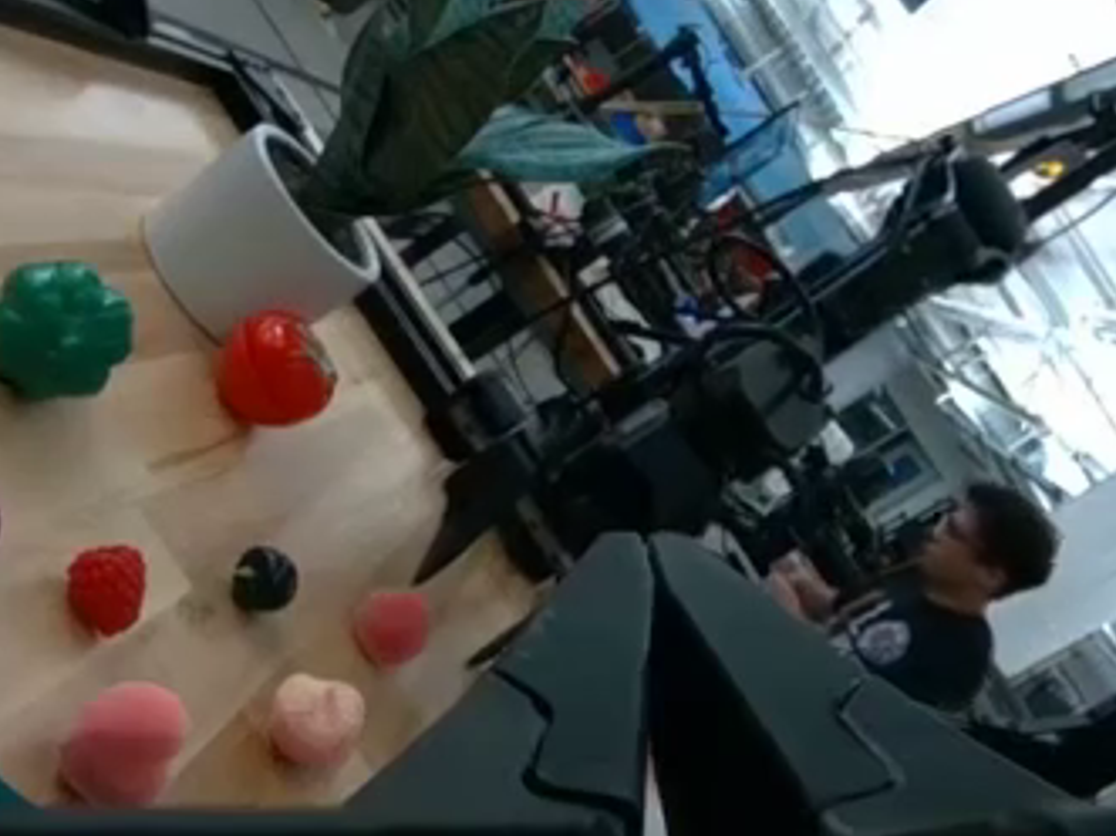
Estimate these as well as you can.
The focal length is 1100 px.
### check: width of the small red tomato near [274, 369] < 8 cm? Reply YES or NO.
YES

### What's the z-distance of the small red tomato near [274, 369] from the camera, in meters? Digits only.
0.495

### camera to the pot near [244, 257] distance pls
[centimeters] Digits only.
51.8

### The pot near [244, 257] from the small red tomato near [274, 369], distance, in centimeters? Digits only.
6.2

